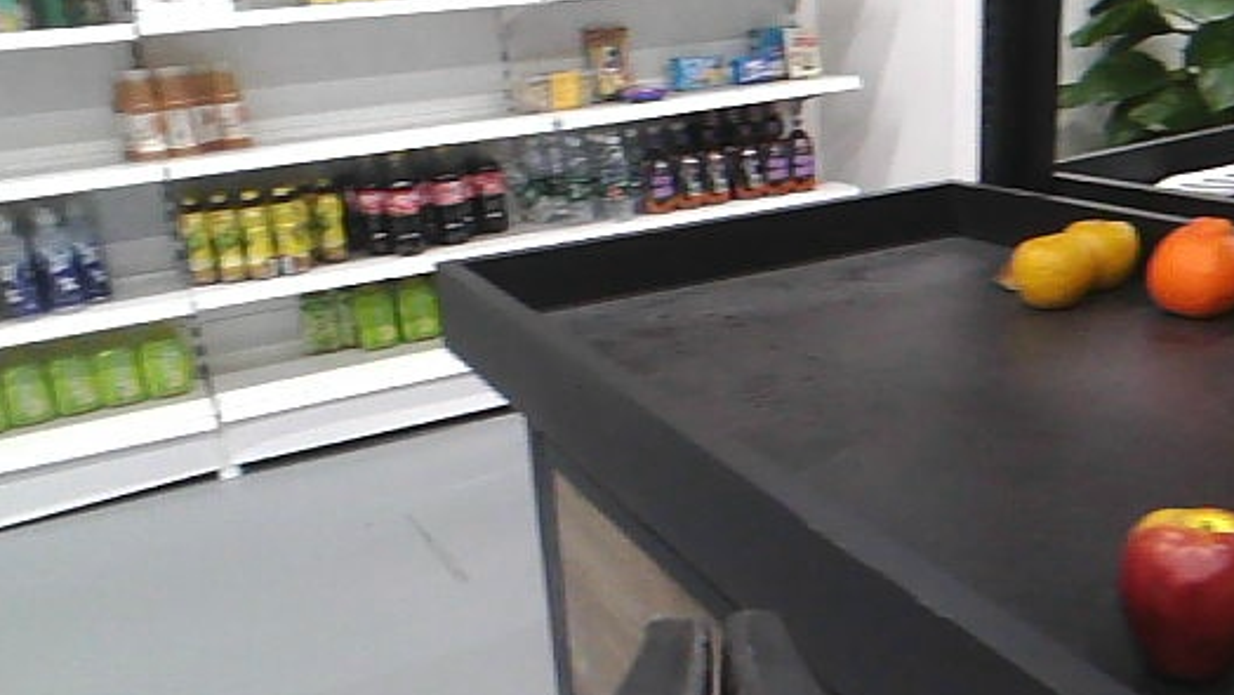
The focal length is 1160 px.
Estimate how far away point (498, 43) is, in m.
3.08
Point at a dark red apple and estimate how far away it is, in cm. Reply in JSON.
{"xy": [1202, 583], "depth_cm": 54.9}
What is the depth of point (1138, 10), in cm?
287.1
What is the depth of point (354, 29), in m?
2.91
